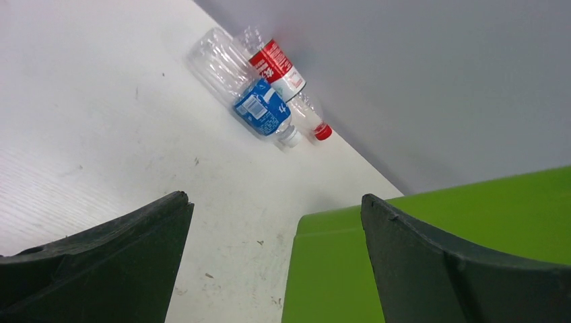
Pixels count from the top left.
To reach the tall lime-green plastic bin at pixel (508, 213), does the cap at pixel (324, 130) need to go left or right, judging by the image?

right

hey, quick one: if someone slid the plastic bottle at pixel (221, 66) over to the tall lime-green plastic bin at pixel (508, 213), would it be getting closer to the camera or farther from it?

closer

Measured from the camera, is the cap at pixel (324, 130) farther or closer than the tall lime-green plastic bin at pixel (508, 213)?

farther

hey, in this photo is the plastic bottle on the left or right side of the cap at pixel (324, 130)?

left

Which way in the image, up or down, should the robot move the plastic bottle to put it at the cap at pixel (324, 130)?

down

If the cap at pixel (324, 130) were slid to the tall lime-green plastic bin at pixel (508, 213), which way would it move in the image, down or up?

down

